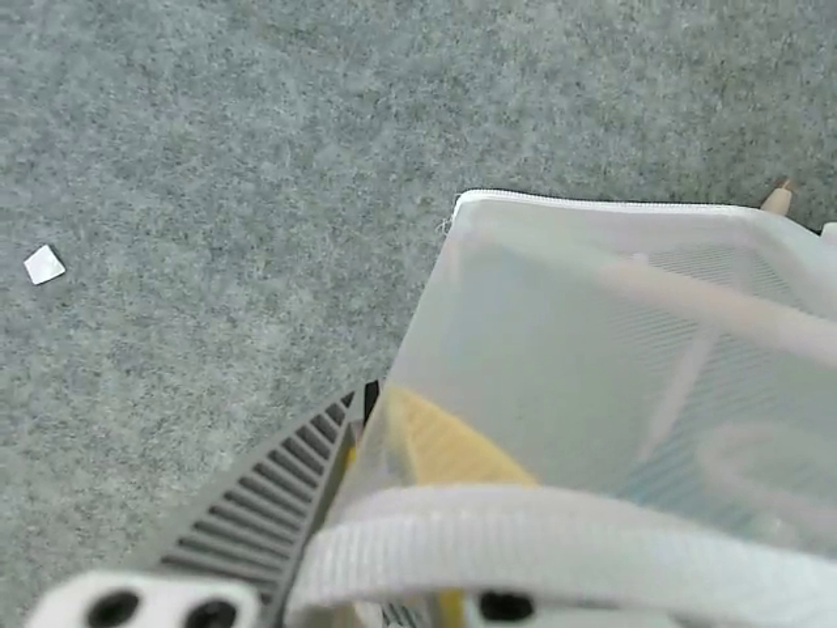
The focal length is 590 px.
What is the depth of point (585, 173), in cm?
25.5
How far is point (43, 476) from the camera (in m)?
0.26
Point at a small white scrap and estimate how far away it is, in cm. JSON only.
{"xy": [45, 267], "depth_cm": 24.5}
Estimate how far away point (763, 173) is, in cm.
26.2
